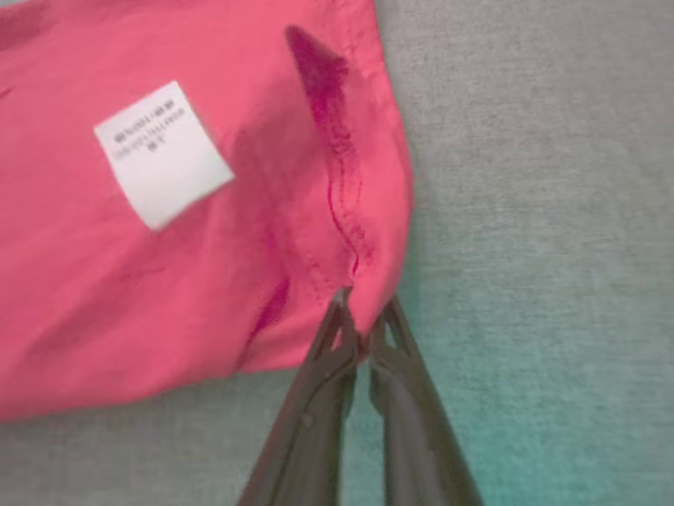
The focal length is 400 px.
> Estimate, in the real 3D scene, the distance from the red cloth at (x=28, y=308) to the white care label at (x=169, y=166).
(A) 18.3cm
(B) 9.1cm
(B)
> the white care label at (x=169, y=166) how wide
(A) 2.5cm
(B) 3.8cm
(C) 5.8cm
(A)
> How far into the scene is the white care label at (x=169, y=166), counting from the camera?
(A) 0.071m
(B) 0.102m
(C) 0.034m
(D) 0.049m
(B)
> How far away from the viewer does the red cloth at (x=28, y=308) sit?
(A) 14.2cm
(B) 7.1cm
(A)
